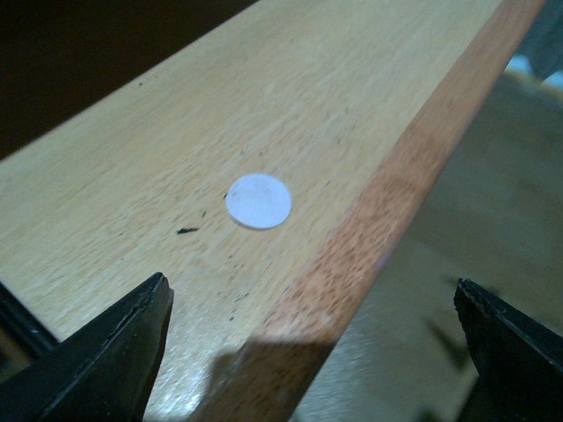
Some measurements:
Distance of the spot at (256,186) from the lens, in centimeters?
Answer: approximately 13.7 centimeters
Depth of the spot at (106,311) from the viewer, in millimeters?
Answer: approximately 80 millimeters
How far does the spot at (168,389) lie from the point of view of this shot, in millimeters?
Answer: approximately 95 millimeters
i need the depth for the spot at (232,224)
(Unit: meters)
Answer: approximately 0.126 meters
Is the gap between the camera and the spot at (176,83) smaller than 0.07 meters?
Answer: nope
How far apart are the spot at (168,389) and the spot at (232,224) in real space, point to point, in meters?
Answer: approximately 0.055 meters
